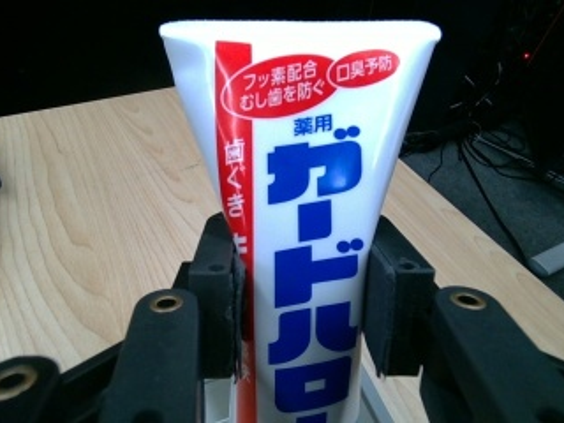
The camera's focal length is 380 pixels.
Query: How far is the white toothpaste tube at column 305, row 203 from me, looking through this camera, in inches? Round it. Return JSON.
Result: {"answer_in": 3}
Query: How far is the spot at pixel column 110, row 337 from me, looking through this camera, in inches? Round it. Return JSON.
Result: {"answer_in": 10}
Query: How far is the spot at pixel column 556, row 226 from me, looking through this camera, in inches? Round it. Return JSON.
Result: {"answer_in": 58}
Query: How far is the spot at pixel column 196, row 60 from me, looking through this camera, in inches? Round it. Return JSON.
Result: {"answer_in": 3}
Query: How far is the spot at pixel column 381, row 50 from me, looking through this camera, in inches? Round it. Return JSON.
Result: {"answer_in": 3}
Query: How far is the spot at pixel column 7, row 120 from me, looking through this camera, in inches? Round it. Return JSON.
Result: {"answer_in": 16}
